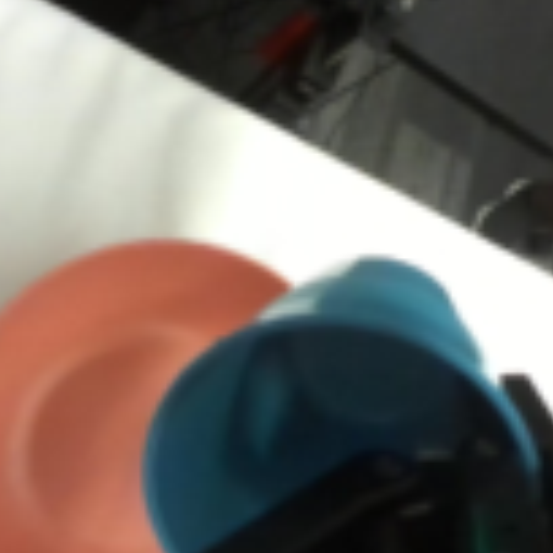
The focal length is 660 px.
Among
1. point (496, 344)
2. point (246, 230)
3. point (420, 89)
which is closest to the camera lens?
point (246, 230)

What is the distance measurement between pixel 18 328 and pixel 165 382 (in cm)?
7.9

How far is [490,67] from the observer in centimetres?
53.3

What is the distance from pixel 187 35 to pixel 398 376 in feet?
3.322

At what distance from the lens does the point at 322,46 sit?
1.687ft

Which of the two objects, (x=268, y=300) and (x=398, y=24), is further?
(x=398, y=24)

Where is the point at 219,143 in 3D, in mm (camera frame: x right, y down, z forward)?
(-28, -69, 358)

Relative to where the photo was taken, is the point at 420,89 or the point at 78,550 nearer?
the point at 78,550

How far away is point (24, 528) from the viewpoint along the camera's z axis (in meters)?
0.278

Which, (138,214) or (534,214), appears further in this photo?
(534,214)

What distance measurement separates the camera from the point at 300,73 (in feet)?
1.780

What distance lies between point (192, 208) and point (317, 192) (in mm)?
75

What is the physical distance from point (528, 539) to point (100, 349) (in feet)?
0.835

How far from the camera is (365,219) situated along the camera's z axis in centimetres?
39.3

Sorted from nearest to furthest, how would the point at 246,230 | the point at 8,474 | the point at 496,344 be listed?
the point at 8,474
the point at 246,230
the point at 496,344

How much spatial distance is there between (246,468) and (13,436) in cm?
16.1

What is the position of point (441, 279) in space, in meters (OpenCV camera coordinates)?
(0.107, 0.002, 0.415)

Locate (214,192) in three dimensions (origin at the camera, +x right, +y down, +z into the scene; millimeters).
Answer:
(-30, -43, 353)

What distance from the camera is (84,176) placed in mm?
325

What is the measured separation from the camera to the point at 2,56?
12.53 inches

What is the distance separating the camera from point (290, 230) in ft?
1.211

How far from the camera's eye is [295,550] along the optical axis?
0.301ft
